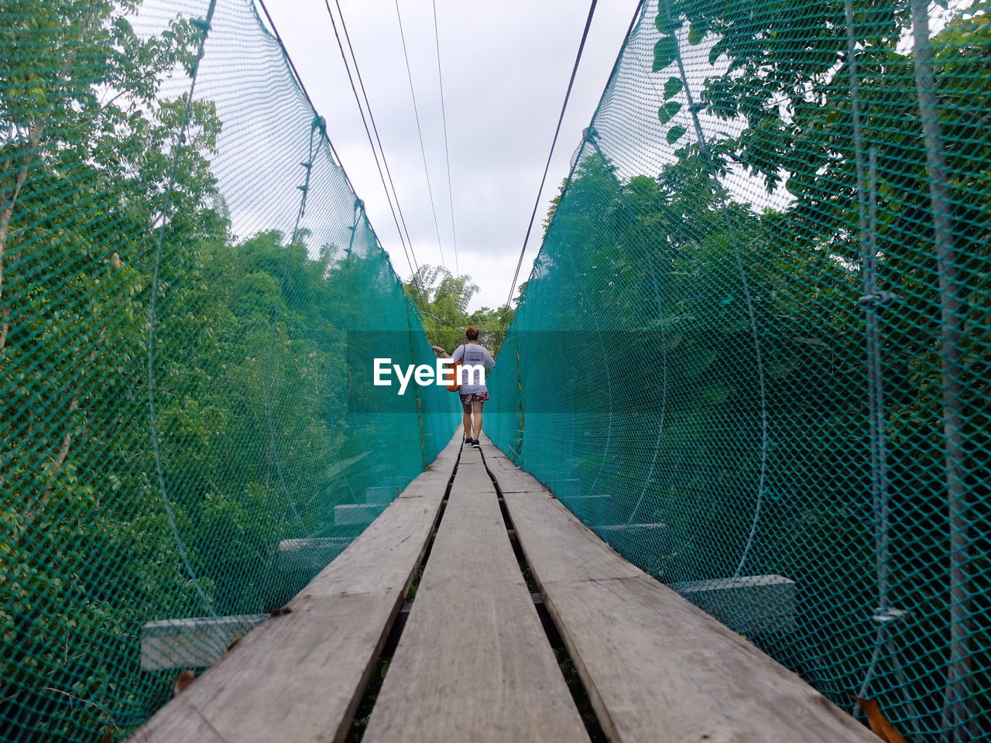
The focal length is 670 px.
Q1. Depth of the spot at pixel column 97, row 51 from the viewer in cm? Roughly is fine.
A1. 262 centimeters

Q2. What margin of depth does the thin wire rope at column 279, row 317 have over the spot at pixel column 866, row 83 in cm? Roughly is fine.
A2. 132 centimeters

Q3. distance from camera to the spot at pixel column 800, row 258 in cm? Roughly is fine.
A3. 243 centimeters

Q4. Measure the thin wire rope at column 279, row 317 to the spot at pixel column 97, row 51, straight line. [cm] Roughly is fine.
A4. 141 centimeters

